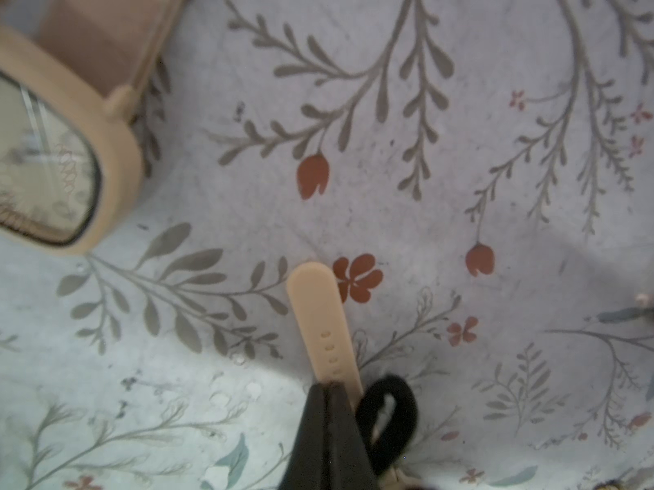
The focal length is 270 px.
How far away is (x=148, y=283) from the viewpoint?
7.4 centimetres

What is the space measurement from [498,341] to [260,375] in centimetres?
8.3

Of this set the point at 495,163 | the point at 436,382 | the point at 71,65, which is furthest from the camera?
the point at 436,382

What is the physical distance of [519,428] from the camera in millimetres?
119

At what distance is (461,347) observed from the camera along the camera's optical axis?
96 mm

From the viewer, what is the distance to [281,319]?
8.3 cm

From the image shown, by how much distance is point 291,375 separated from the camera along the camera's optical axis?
92 millimetres

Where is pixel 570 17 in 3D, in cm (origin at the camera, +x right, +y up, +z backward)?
(5.4, 4.7, -5.9)

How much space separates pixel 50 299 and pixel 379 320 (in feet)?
0.292

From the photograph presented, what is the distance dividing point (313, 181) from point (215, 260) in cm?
3.2

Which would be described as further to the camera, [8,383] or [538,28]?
[8,383]

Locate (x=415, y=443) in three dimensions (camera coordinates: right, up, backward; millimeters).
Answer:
(37, -78, -114)

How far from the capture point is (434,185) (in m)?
0.071

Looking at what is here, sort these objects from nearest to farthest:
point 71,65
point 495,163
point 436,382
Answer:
point 71,65
point 495,163
point 436,382

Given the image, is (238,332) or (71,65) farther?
(238,332)

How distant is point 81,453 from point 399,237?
127 millimetres

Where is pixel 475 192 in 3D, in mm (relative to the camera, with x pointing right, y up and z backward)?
(40, 13, -73)

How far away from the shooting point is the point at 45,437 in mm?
92

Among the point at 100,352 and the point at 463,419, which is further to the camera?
the point at 463,419

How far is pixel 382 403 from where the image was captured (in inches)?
3.87

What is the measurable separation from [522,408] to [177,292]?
13.9 centimetres

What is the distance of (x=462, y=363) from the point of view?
0.099m
